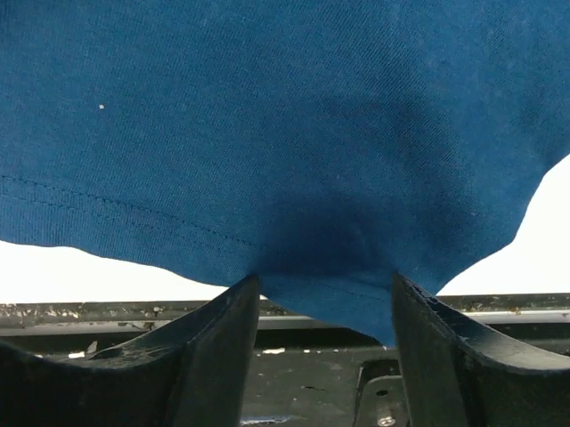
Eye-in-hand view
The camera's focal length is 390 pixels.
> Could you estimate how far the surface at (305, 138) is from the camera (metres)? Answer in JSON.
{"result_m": 0.116}
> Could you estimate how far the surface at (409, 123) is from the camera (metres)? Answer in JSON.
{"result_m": 0.110}
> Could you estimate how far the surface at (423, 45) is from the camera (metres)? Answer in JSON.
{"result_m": 0.097}
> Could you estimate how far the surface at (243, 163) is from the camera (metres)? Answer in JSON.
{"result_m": 0.121}
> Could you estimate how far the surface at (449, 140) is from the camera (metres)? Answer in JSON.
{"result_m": 0.112}
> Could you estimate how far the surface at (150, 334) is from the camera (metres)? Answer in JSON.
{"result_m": 0.090}
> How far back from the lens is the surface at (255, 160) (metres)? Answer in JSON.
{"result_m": 0.120}
